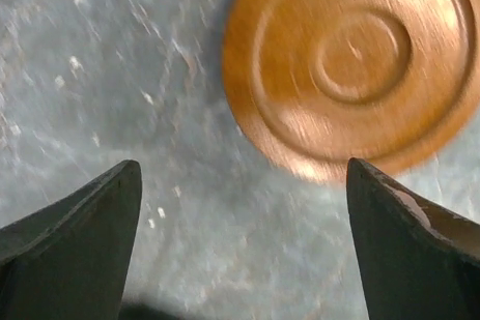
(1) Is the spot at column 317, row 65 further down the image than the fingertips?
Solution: No
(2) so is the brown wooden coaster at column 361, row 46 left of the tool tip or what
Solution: No
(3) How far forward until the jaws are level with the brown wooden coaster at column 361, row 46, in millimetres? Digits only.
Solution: 52
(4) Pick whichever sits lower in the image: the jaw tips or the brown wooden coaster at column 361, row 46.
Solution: The jaw tips
